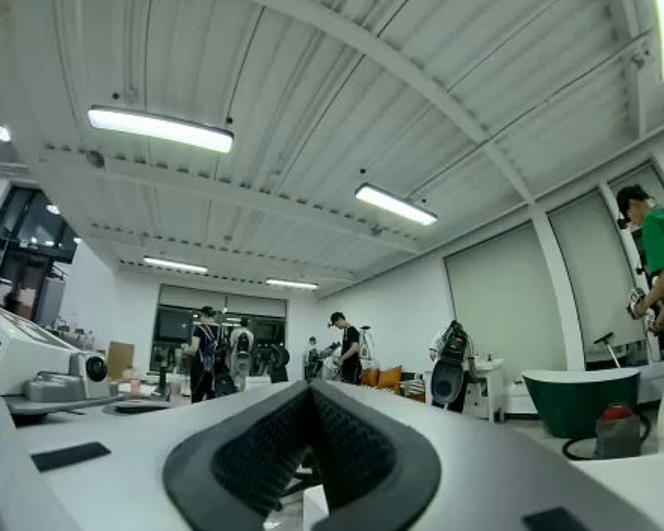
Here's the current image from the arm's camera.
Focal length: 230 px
**Which object lies further away from the lens, the surface at (399, 314) or the surface at (368, 119)?**
The surface at (399, 314)

**what is distance of the surface at (242, 279) to the camera
In cm, please.**
519 cm

**Say the depth of the surface at (251, 254). In cm, please.**
429 cm

**How much distance separates the camera from the surface at (159, 213) in cm?**
280 cm

**Depth to the surface at (344, 254), please. In cm, please.**
446 cm

**How far is the surface at (343, 255) from where the picture was taken in cm?**
454 cm

**I'm wondering how far the surface at (343, 255) is from the surface at (242, 279). In cm, please.**
253 cm

